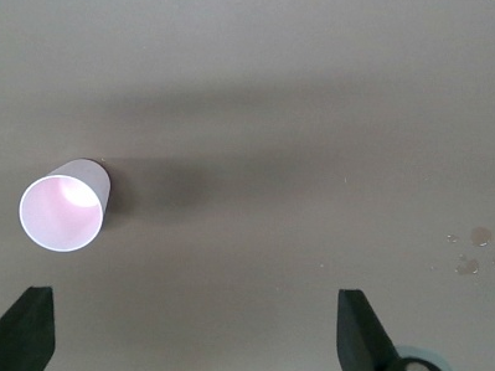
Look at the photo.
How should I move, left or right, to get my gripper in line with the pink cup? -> left
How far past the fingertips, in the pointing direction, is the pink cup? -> 0.329 metres
